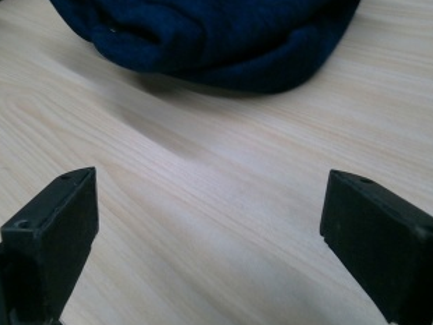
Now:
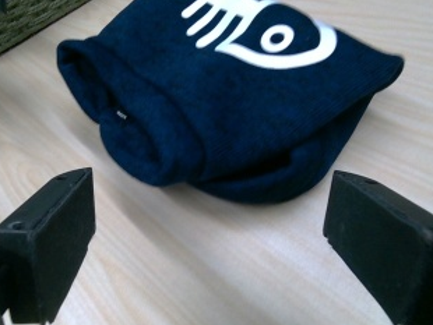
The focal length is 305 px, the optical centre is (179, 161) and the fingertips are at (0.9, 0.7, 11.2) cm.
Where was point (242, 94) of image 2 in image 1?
out of view
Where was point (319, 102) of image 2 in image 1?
out of view
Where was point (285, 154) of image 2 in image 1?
[284, 34]
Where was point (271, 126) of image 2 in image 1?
[269, 7]
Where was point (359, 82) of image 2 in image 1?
out of view
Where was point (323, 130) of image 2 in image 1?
[318, 17]
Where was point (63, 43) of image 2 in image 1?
out of view
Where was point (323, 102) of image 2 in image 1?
out of view
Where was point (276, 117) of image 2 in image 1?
[272, 1]
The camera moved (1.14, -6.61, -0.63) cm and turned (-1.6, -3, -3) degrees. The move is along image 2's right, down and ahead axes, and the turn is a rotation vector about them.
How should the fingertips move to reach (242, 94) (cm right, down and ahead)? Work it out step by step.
Match in image 1: out of view, so can't triangulate
Estimated depth ~ 17.9 cm
Right of the camera = (x - centre x) * depth / focal length = (242 - 179) * 17.9 / 305 = 3.7 cm
Down from the camera = (y - centre y) * depth / focal length = (94 - 161) * 17.9 / 305 = -3.9 cm
Offset = (right, down, depth) - fingertips = (3.7, -3.9, 17.9) - (0.9, 0.7, 11.2) = (2.8, -4.6, 6.7) cm
Between the fingers? no
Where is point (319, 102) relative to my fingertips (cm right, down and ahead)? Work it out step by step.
Match in image 1: out of view, so can't triangulate
Estimated depth ~ 16.6 cm
Right of the camera = (x - centre x) * depth / focal length = (319 - 179) * 16.6 / 305 = 7.6 cm
Down from the camera = (y - centre y) * depth / focal length = (102 - 161) * 16.6 / 305 = -3.2 cm
Offset = (right, down, depth) - fingertips = (7.6, -3.2, 16.6) - (0.9, 0.7, 11.2) = (6.7, -3.9, 5.4) cm
Between the fingers? no
